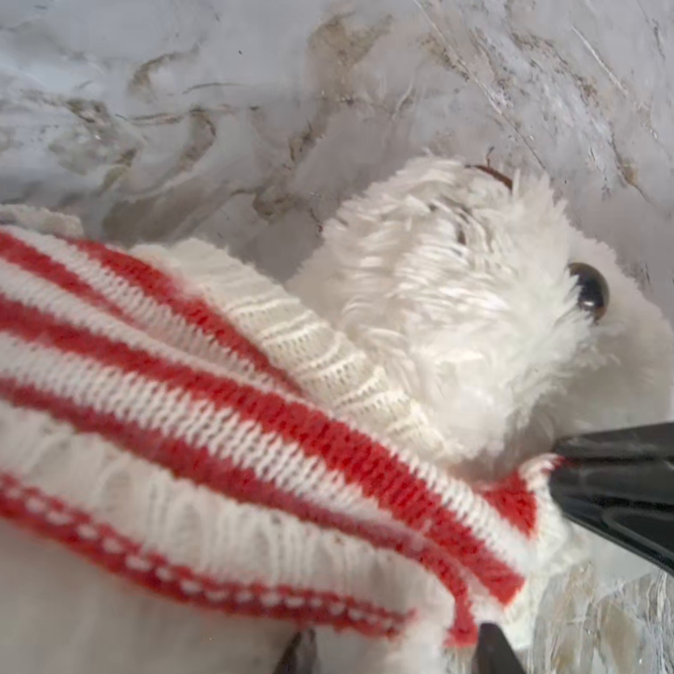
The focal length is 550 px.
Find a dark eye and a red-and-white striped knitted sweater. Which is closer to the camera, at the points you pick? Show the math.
Dark eye: pixel (593, 285), depth ≈ 13.8 cm
Red-and-white striped knitted sweater: pixel (129, 400), depth ≈ 8.7 cm
Depths: 8.7 < 13.8
Answer: red-and-white striped knitted sweater
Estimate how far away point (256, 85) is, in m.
0.211
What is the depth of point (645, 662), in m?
0.303
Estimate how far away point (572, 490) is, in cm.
11.8
